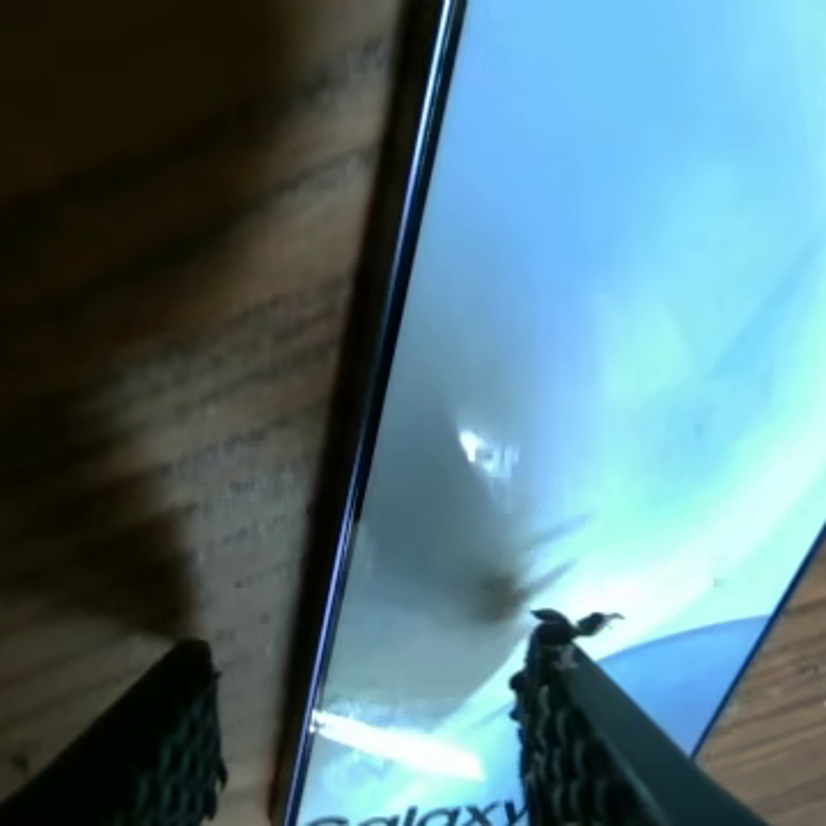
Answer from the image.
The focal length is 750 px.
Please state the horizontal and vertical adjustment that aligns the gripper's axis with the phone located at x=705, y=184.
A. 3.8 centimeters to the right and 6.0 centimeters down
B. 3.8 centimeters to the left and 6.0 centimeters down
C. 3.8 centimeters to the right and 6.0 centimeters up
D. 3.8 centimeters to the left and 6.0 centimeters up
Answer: C
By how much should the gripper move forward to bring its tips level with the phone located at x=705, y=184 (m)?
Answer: 0.010 meters
